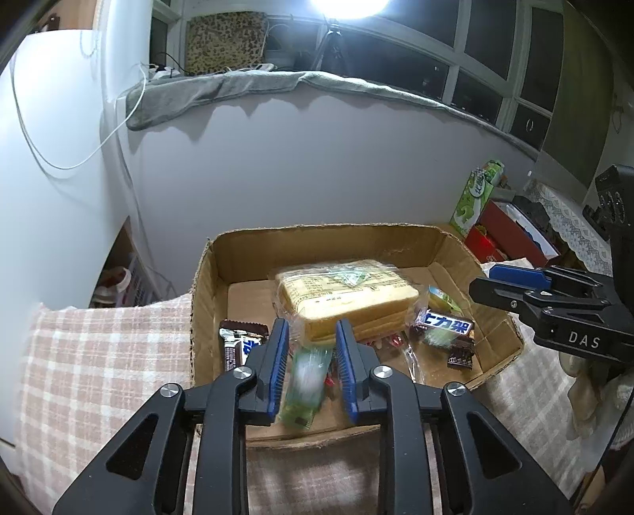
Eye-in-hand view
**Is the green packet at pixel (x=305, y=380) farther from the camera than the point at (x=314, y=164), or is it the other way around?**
The point at (x=314, y=164)

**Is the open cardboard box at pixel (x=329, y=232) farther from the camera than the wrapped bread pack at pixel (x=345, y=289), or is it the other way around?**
The open cardboard box

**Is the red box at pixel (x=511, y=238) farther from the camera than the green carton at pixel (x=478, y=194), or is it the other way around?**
The green carton

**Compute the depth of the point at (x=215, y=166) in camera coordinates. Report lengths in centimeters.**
~51.2 cm

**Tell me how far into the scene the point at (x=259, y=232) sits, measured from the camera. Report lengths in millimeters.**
~207 mm

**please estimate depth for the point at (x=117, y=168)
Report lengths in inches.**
~16.1 in

